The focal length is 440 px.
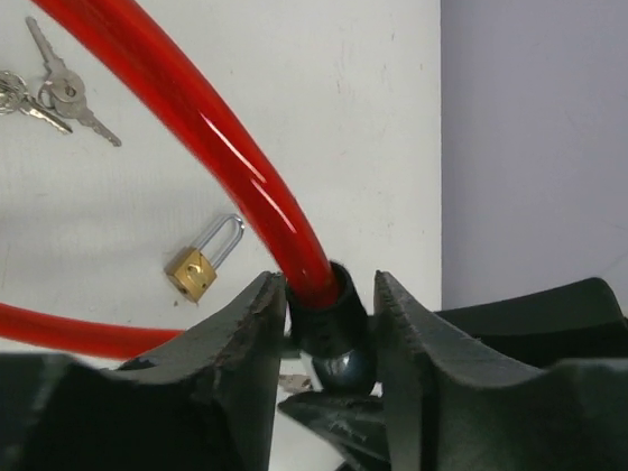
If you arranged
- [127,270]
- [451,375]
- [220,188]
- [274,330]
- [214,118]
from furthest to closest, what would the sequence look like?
[220,188] > [127,270] > [274,330] > [214,118] > [451,375]

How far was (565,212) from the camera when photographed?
627 mm

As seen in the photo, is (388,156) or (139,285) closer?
(139,285)

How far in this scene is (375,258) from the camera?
1.745ft

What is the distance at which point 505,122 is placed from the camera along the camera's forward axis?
0.66 metres

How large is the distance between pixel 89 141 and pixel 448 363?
0.25 meters

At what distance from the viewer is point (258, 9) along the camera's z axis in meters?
0.36

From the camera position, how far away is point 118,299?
0.906 ft

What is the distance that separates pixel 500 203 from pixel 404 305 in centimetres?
63.6

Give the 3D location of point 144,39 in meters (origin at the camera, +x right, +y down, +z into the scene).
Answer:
(-0.031, -0.036, 0.080)

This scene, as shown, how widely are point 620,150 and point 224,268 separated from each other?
0.56 metres

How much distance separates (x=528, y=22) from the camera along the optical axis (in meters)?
0.63

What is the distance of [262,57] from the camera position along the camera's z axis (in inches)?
14.34

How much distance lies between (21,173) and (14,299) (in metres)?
0.07

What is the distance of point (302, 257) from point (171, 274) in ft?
0.69

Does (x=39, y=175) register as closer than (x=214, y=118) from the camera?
No

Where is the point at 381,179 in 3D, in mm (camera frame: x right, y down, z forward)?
(83, -68, 536)

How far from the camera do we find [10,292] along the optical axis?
0.23 m

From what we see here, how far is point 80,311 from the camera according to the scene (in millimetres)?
258

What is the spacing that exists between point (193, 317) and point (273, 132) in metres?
0.17

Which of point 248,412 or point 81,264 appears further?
point 81,264

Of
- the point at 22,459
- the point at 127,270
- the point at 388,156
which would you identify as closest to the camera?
the point at 22,459

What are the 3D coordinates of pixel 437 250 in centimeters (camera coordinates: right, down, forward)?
(19.6, 2.4, 69.0)
